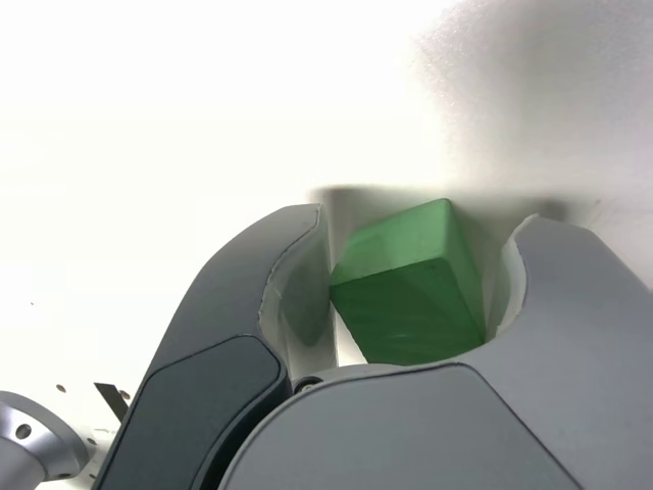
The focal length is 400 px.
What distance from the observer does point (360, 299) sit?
0.119 m

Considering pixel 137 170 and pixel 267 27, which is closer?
pixel 267 27

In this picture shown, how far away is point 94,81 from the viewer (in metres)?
0.157

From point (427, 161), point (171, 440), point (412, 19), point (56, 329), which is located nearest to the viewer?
point (171, 440)

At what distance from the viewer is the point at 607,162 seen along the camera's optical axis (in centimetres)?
12.2

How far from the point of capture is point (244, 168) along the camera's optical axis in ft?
0.521

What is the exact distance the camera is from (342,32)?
12.3 centimetres

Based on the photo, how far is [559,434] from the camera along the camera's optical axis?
0.052 m

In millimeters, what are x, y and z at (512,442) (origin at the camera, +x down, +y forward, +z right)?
(26, 51, 25)

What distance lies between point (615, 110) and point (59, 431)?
1.372 feet

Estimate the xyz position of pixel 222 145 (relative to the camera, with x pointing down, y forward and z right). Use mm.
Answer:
(-39, 156, -39)

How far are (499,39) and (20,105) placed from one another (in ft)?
0.636

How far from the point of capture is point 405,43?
0.395 feet

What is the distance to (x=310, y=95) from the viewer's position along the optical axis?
0.136 meters

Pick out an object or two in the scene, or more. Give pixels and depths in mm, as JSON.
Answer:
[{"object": "cube", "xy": [408, 290], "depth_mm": 114}]

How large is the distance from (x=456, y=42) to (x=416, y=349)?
93 millimetres

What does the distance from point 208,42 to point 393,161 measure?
0.076 m

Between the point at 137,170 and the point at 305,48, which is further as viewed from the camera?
the point at 137,170
